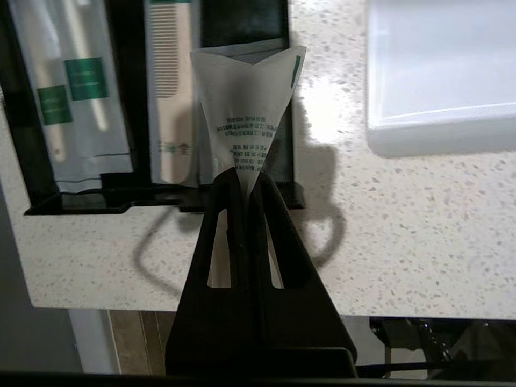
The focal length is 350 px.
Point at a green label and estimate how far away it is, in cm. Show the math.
Position in the image: (83, 69)
Opposite edges: (82, 58), (89, 98)
Size in the image = √((89 − 82)² + (98 − 58)²) = 41 px
Real size ≈ 2.8 cm
Distance = focal length × real size ÷ size in the image = 350 × 2.8 ÷ 41 = 23.9 cm
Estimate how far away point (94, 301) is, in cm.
33.2
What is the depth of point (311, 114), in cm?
25.5
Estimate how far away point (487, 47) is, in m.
0.23
